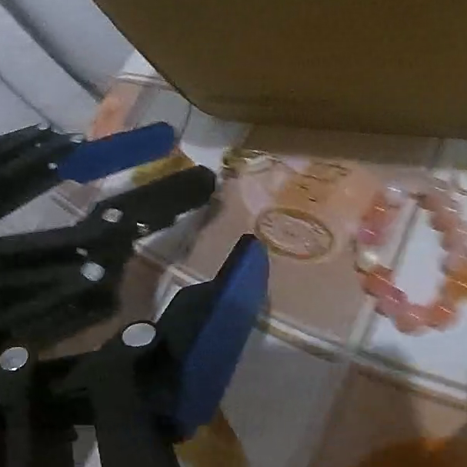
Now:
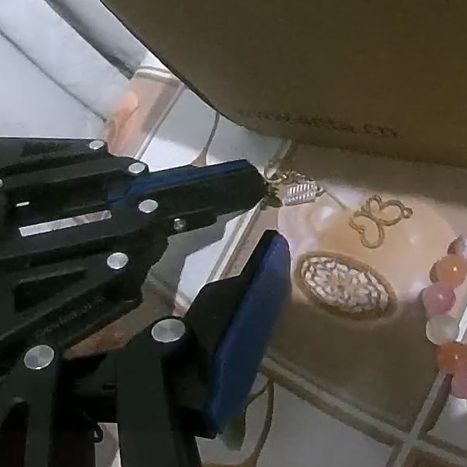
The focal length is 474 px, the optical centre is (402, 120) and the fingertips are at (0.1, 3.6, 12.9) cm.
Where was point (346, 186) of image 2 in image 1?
[295, 155]
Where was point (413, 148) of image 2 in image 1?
[348, 120]
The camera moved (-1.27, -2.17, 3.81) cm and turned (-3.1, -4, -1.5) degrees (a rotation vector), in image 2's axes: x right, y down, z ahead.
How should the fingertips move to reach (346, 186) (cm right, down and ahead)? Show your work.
Same point in image 1: (295, 155)
Lens distortion: small
With the camera's turn undone = (295, 155) rotated by (3.1, 4, 1.5) degrees = (329, 127)
Shift in y = 127 − 186 = -59 px
Pixels from centre = 127 − 120 = 7 px
Depth = (focal length × move down − pixels from centre × move ahead) / shift = (474 × (-2.17) − 7 × 3.81) / (-59) = (-1028.58 − 26.67) / (-59) = -1055.25 / (-59) = 17.9 cm
Right of the camera = (x − centre x) × depth / focal length = (346 − 402) × 17.9 / 474 = -2.1 cm
Down from the camera = (y − centre y) × depth / focal length = (186 − 120) × 17.9 / 474 = 2.5 cm
From the fingertips = (right, down, depth) − fingertips = (-2.1, 2.5, 17.9) − (0.1, 3.6, 12.9) = (-2.2, -1.1, 5.0) cm
Would the fingertips close on that exact spot? no
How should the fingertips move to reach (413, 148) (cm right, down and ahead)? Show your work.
Same point in image 1: (348, 120)
Lens distortion: small
With the camera's turn undone = (348, 120) rotated by (3.1, 4, 1.5) degrees = (382, 93)
Shift in y = 93 − 148 = -55 px
Pixels from centre = 93 − 120 = -27 px
Depth = (focal length × move down − pixels from centre × move ahead) / shift = (474 × (-2.17) − (-27) × 3.81) / (-55) = (-1028.58 − (-102.87)) / (-55) = -925.71 / (-55) = 16.8 cm
Right of the camera = (x − centre x) × depth / focal length = (413 − 402) × 16.8 / 474 = 0.4 cm
Down from the camera = (y − centre y) × depth / focal length = (148 − 120) × 16.8 / 474 = 1.0 cm
From the fingertips = (right, down, depth) − fingertips = (0.4, 1.0, 16.8) − (0.1, 3.6, 12.9) = (0.3, -2.6, 3.9) cm
Would the fingertips close on that exact spot? no
